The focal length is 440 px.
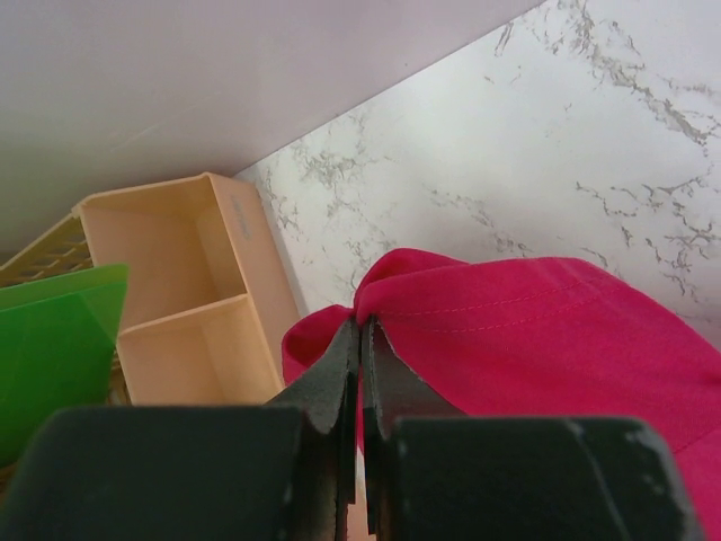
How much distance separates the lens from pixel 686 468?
20.8 centimetres

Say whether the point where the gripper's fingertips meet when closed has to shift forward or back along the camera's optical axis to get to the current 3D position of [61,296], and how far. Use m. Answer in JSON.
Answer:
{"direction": "forward", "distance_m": 0.033}

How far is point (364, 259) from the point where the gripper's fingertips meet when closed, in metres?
0.131

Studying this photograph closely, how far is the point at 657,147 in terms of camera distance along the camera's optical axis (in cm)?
21.0

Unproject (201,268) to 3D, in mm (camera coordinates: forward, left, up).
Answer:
(319, 120, 3)

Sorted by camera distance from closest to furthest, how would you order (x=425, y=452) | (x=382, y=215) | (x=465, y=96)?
(x=425, y=452) < (x=465, y=96) < (x=382, y=215)

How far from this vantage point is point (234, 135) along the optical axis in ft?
0.872

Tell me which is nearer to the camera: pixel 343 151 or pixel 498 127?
pixel 498 127

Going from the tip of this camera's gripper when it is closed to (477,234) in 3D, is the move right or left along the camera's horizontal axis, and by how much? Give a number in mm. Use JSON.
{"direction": "right", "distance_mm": 63}

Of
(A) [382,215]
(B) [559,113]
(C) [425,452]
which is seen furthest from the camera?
(A) [382,215]

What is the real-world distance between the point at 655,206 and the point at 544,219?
50 mm

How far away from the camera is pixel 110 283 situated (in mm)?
197

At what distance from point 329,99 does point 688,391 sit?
245 millimetres

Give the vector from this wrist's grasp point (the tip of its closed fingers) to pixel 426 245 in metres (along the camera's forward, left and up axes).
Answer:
(0.112, -0.037, 0.035)

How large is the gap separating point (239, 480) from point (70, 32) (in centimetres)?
18.2

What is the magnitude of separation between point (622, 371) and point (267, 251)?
0.219 m

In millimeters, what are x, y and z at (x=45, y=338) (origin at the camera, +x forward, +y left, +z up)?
(199, 146, -30)

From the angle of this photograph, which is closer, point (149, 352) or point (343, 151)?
point (149, 352)

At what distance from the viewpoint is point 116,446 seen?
0.032m

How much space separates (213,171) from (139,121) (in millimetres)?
85

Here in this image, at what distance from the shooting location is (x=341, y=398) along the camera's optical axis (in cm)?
8.0

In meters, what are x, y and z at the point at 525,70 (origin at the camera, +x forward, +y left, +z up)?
(0.235, -0.085, 0.108)

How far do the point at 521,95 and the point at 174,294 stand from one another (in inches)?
9.47

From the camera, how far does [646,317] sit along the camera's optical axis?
21.8 cm

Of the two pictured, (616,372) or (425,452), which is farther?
(616,372)

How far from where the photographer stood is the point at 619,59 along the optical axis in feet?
0.710

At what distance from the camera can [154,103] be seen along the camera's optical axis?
20.8 cm
